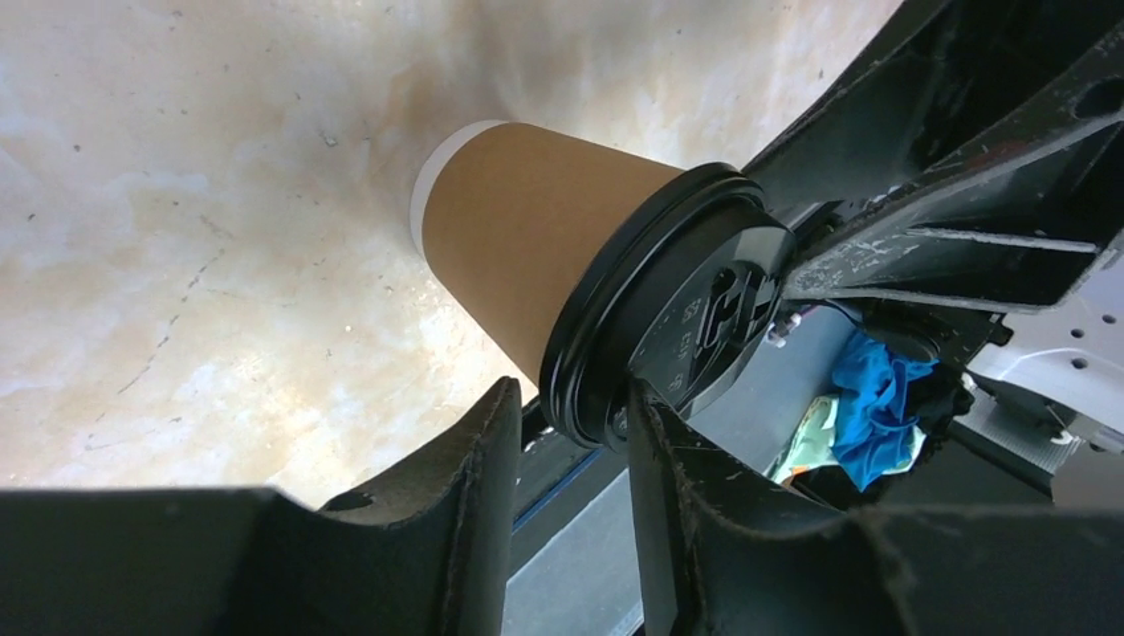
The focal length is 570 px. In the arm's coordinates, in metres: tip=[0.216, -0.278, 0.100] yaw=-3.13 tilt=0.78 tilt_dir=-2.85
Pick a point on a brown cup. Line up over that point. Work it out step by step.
Brown cup: pixel (528, 192)
Spot straight below the gripper: (494, 334)
Gap right in the picture ≈ 0.017 m
Gap up in the picture ≈ 0.038 m
Picture right, in the arm's axes = (cos(yaw), sin(yaw)) = (cos(-3.13), sin(-3.13)) = (-1.000, -0.012)
Picture up, in the arm's axes = (-sin(yaw), cos(yaw)) = (0.012, -1.000)
Move = gap right * picture right + gap up * picture up = 0.017 * (-1.000, -0.012) + 0.038 * (0.012, -1.000) = (-0.017, -0.038) m
New position = tip + move = (0.216, -0.278) + (-0.017, -0.038) = (0.199, -0.316) m
Distance to move = sqrt((-0.017)^2 + (-0.038)^2) = 0.042 m
Lined up already (within 0.02 m)? 0.042 >= 0.02, so no
